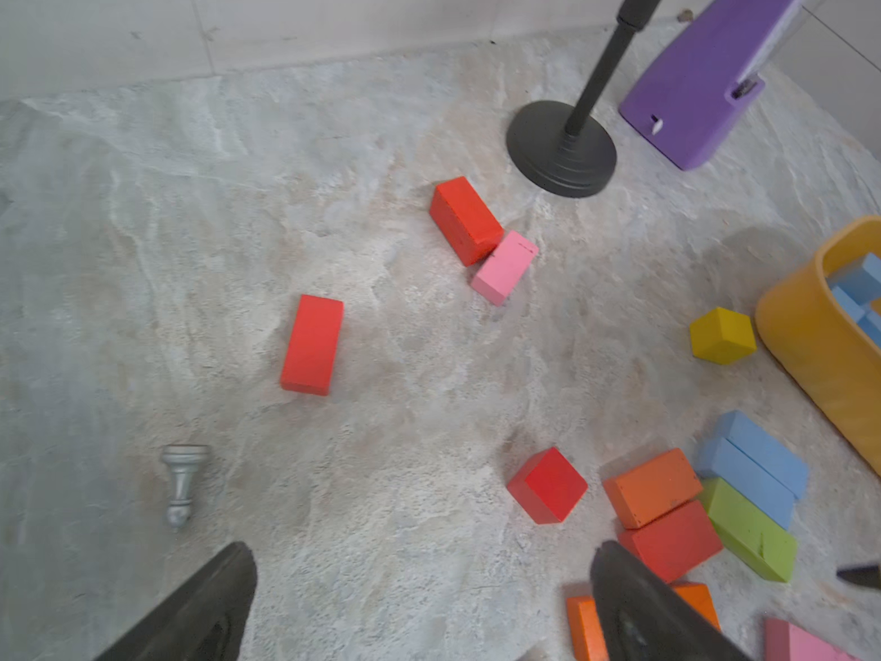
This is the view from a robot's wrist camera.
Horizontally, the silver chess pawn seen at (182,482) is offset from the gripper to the left.
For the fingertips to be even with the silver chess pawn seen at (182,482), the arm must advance 0.08 metres.
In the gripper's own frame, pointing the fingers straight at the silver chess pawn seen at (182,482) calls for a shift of 0.13 metres left and 0.06 metres down.
